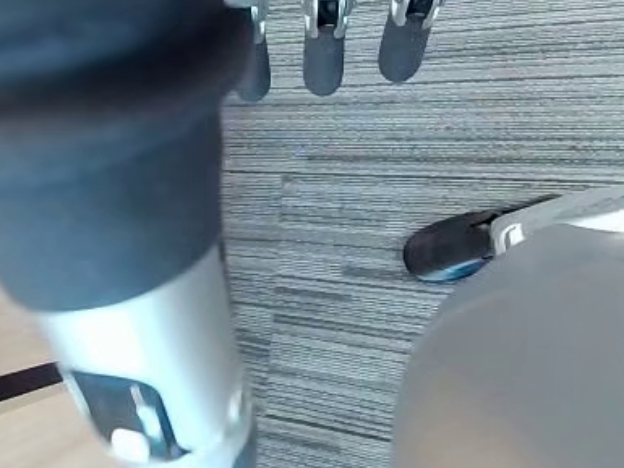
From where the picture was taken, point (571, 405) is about 12 cm away.
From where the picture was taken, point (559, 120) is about 57 cm away.
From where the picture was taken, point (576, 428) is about 12 cm away.
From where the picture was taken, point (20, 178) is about 4 cm away.
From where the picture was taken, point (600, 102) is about 56 cm away.
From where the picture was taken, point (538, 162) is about 57 cm away.
